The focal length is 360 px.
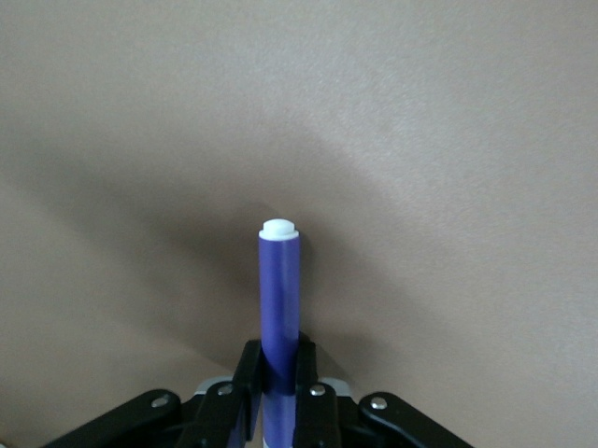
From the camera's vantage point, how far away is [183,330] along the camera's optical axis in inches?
5.97

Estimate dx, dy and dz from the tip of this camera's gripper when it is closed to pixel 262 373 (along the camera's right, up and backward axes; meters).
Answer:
(-0.006, 0.002, 0.016)

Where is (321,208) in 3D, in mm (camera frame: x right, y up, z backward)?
(8, 8, -140)

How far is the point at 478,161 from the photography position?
0.447 feet

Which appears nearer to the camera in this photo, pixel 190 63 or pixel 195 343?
pixel 190 63

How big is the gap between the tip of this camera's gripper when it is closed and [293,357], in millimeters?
23

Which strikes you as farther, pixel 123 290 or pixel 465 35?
pixel 123 290

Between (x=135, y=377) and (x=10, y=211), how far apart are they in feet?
0.277

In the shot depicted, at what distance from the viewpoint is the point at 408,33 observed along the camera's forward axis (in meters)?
0.127

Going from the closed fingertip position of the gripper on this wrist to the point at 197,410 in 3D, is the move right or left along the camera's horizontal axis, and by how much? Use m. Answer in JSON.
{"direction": "left", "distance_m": 0.021}

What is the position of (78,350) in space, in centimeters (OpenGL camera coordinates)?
(-9.6, -5.2, -15.4)

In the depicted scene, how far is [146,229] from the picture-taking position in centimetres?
14.2

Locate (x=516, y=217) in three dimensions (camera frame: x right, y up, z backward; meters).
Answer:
(0.084, 0.004, -0.141)

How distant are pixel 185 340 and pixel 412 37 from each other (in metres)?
0.147

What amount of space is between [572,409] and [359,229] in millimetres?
127

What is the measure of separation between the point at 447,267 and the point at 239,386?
0.091m

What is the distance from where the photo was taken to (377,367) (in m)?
0.155

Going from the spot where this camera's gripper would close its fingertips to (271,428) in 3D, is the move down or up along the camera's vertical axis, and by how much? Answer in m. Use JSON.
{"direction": "down", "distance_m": 0.022}

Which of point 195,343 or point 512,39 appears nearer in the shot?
point 512,39

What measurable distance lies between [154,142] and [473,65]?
120mm

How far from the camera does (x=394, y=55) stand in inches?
5.06

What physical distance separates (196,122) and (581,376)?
19.2 centimetres

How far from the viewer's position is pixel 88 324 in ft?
0.496

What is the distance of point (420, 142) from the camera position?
13.5cm

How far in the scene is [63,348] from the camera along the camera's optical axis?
6.04 inches
